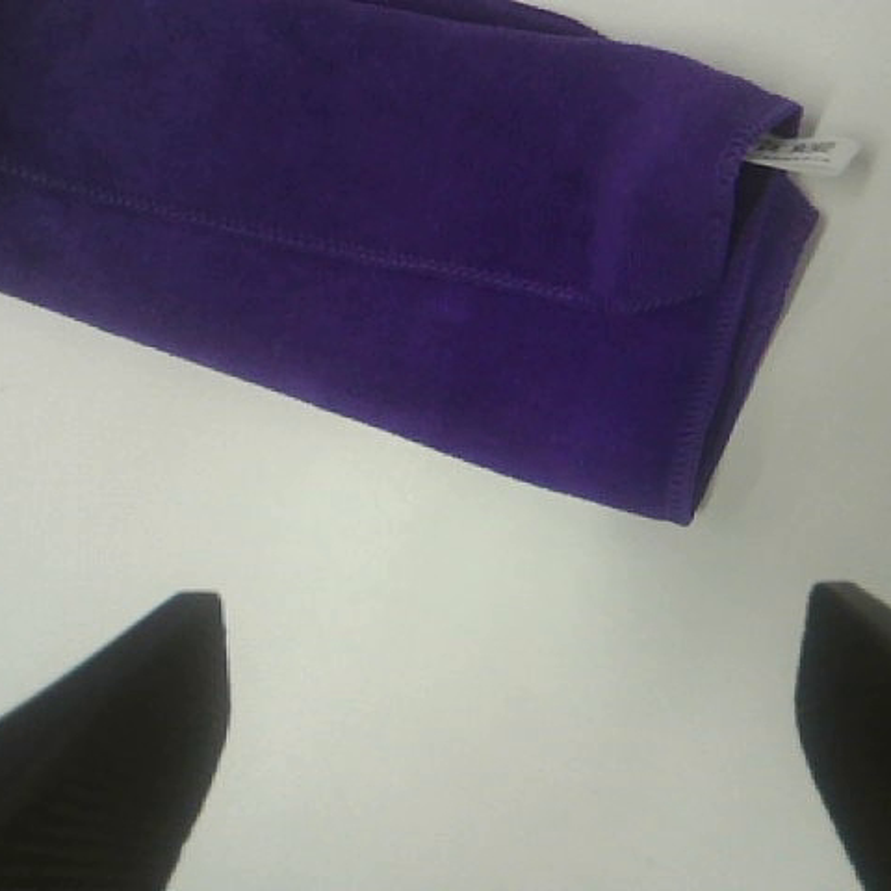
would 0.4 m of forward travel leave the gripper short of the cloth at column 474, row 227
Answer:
No.
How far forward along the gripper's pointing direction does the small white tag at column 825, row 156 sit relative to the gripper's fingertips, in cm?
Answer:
16.3
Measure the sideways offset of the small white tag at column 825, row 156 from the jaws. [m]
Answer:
right by 0.091
